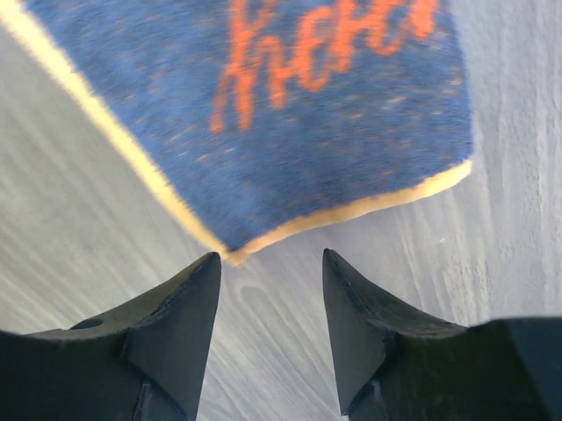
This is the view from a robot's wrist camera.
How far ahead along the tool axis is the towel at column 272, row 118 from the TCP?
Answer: Around 1.5 inches to go.
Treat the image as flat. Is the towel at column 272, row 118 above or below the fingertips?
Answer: In the image, the towel at column 272, row 118 is above the fingertips.
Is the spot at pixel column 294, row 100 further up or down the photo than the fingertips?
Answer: In the photo, the spot at pixel column 294, row 100 appears further up.
